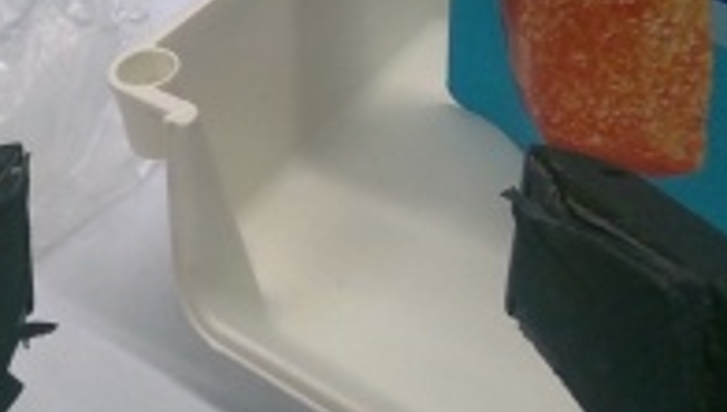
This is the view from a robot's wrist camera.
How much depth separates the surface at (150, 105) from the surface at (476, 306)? 5.8cm
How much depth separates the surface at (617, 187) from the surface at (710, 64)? 11.4cm
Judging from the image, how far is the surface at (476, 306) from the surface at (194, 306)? 8.6cm
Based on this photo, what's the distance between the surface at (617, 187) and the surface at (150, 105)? 12.8cm
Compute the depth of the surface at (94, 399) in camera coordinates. 22.8cm
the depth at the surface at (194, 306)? 21.3cm
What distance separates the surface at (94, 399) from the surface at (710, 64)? 18.4cm
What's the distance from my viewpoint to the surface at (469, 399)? 23.0cm
